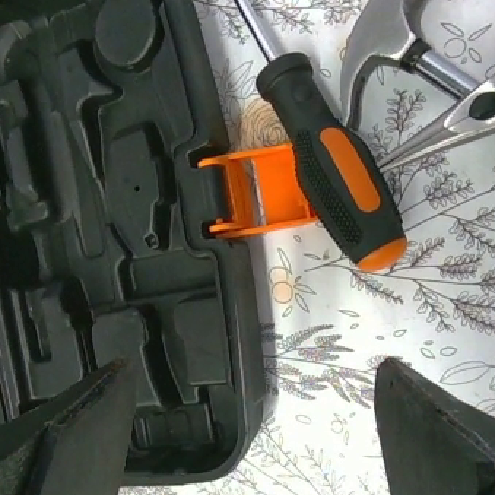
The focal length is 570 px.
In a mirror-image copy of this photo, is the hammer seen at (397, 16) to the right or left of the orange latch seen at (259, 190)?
left
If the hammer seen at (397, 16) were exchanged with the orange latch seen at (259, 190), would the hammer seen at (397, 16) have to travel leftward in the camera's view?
yes
